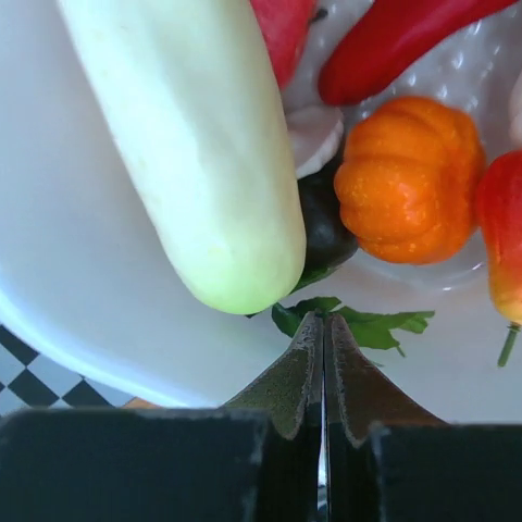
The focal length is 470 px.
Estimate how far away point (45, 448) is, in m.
0.03
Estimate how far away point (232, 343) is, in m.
0.22
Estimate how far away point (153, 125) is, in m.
0.16
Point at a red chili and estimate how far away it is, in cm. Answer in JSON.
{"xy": [402, 26], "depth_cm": 21.4}
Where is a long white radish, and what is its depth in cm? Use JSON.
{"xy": [172, 53], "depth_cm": 15.2}
